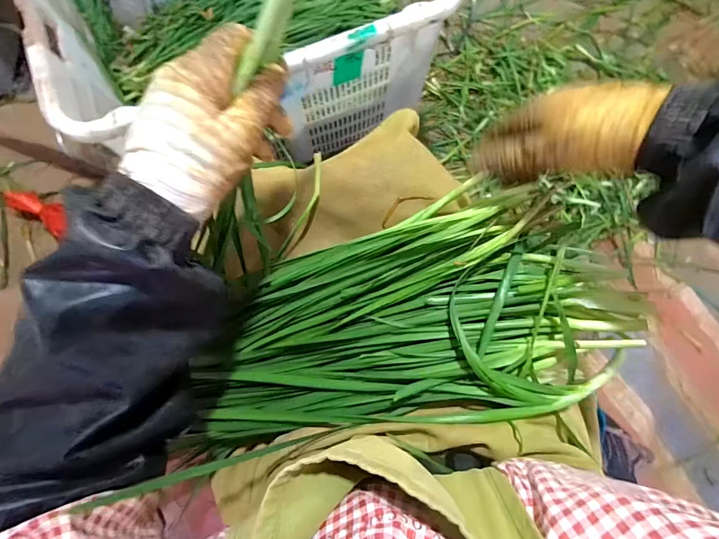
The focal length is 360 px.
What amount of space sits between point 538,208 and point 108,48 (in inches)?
35.97

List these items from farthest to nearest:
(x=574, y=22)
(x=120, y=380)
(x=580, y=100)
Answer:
(x=574, y=22)
(x=580, y=100)
(x=120, y=380)

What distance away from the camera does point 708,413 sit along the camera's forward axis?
2.472 ft

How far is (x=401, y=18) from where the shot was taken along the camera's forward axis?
548mm

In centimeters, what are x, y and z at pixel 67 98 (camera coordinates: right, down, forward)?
(-45.3, -26.6, 56.4)

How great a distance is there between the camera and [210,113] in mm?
202

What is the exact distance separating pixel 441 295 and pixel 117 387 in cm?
24.3

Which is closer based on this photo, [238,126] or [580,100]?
[238,126]

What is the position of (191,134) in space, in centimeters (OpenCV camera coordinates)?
(-9.1, -7.3, 19.7)

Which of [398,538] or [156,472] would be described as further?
[156,472]

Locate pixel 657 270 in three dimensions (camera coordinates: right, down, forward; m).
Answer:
(0.666, 0.002, 0.809)

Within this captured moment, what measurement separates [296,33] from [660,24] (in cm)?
94.3

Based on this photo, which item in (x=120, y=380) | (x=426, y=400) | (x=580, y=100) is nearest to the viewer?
(x=120, y=380)

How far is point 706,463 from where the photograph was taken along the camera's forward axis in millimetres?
740

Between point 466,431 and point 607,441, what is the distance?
30.1 cm

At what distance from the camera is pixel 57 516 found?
190mm

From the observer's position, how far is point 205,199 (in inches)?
8.17

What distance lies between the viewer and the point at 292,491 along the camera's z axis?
198 millimetres

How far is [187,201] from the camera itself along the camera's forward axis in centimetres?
20.3

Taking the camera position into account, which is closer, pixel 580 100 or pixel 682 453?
pixel 580 100

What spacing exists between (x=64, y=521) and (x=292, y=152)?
708mm

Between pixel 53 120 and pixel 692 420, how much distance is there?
128.4cm

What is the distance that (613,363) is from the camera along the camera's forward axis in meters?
0.324
